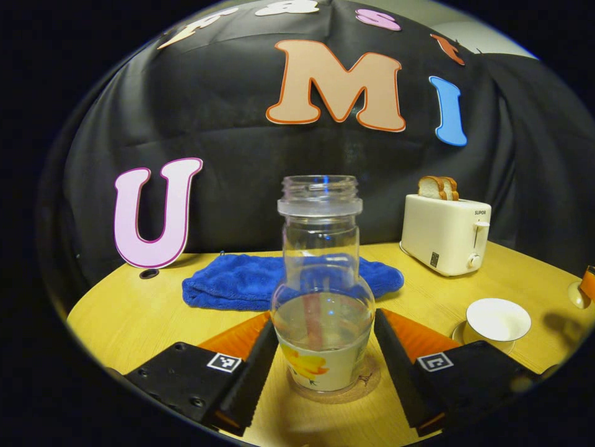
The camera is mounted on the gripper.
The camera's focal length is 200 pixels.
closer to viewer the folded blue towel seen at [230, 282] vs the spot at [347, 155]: the folded blue towel seen at [230, 282]
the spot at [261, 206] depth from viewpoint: 19.5 in
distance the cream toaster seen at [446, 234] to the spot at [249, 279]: 13.3 in
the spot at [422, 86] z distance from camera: 15.2 in
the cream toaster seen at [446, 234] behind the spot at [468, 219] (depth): 1.6 in
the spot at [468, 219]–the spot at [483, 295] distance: 5.8 in
